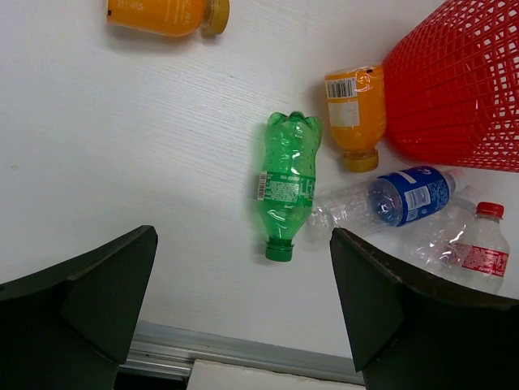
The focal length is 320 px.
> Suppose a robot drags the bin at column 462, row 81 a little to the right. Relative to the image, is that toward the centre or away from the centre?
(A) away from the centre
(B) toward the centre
A
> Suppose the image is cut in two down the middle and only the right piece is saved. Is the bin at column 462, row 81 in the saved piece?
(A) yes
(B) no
A
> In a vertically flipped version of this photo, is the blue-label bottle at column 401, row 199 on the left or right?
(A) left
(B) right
B
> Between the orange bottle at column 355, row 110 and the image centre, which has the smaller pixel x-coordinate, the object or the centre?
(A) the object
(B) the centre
B
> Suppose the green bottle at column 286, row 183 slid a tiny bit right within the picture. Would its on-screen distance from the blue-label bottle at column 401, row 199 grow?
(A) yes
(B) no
B
